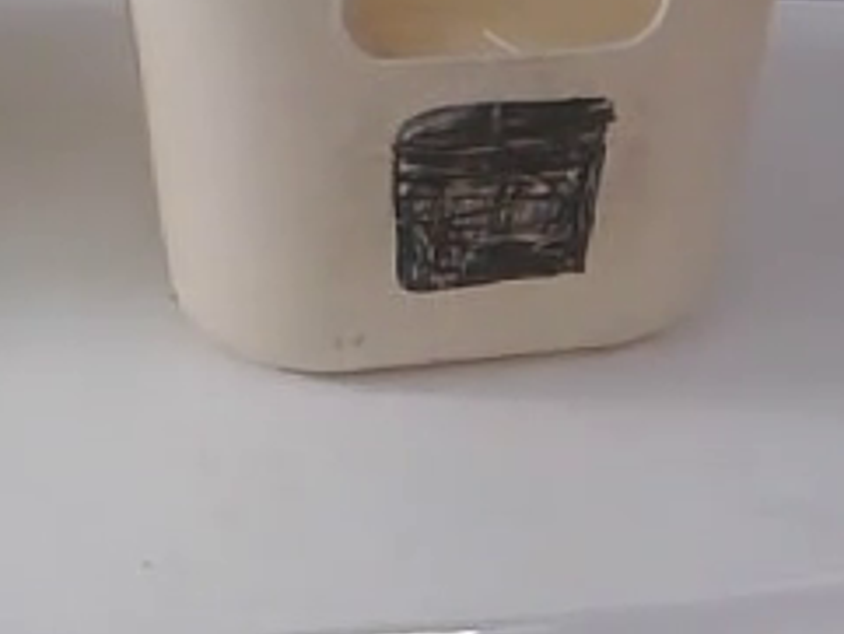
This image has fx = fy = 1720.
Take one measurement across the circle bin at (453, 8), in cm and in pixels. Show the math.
Real span: about 15.2 cm
Opposite edges: (138, 31), (765, 31)
Apparent span = 765 - 138 = 627 px
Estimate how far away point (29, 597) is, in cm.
40.6
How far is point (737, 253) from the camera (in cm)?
54.3
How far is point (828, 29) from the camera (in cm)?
69.4
